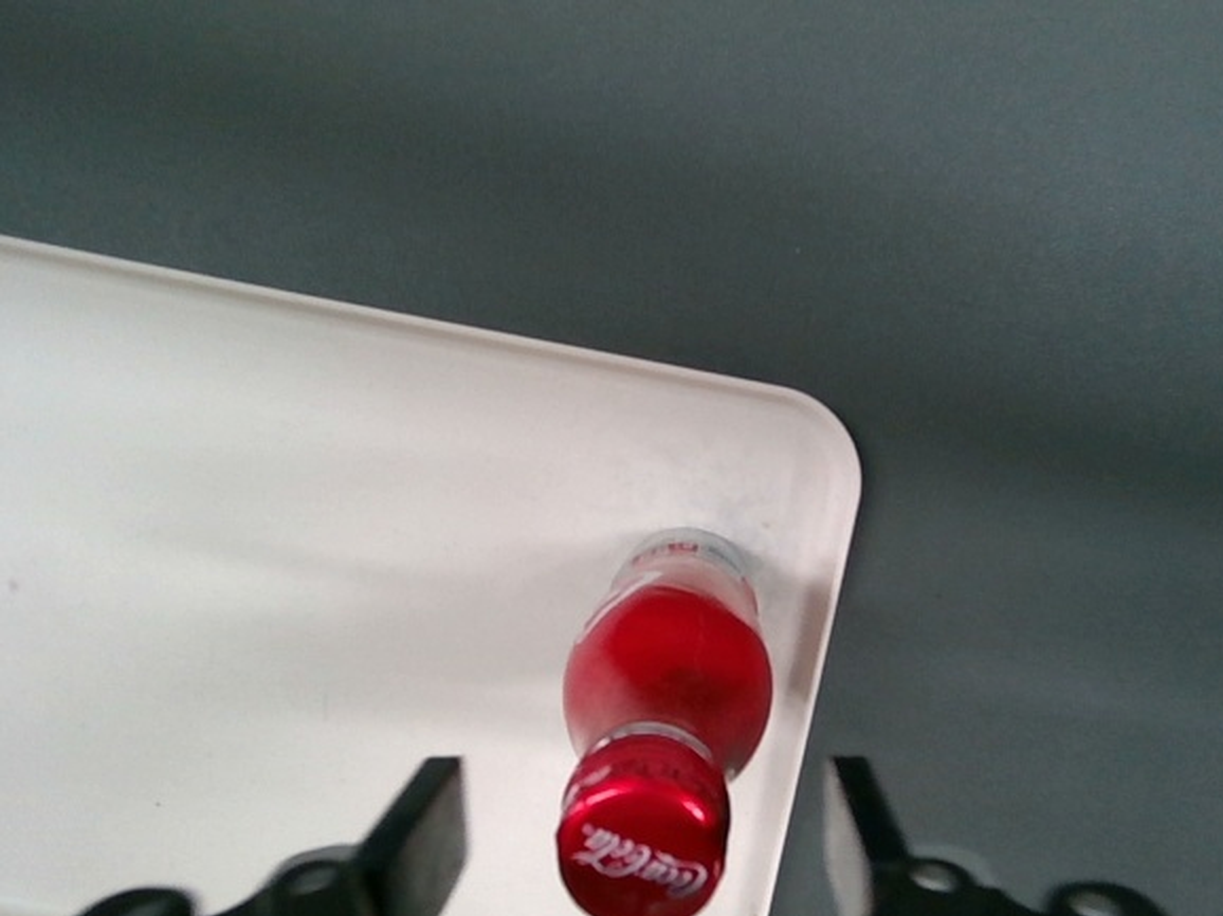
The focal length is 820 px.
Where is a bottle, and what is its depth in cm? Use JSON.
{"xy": [669, 667], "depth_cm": 17.2}
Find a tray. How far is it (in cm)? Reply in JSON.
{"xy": [312, 534], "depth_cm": 30.8}
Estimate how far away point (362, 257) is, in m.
0.297
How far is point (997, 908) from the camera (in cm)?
10.3
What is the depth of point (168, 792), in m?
0.318
